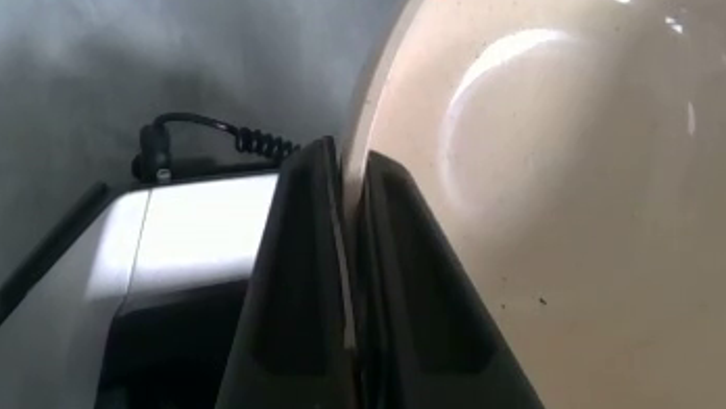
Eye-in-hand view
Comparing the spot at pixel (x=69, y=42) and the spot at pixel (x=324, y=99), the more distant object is the spot at pixel (x=324, y=99).
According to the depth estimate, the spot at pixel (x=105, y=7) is 27.9in from the camera.
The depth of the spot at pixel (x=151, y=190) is 21.0in.
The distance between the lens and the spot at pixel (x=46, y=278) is 19.9in.
